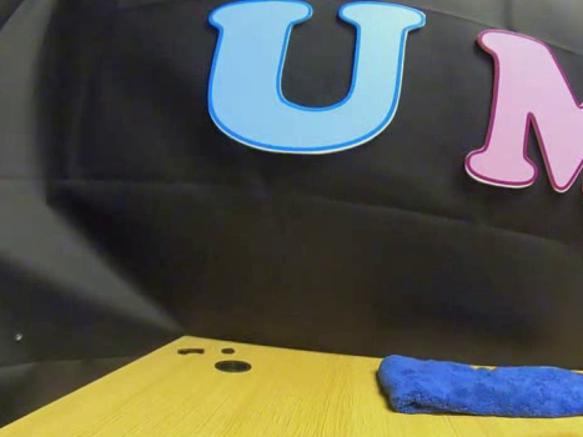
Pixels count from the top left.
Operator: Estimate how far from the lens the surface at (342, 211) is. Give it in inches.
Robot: 23.9in from the camera.
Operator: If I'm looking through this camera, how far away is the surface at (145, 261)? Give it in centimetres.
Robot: Depth: 65.4cm.
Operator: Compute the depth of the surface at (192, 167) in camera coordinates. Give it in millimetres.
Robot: The surface at (192, 167) sits about 622mm away.
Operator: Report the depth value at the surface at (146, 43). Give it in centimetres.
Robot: The surface at (146, 43) sits about 62.0cm away.
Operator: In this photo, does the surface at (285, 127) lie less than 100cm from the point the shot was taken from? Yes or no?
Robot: yes
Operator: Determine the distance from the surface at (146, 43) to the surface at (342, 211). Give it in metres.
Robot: About 0.490m.
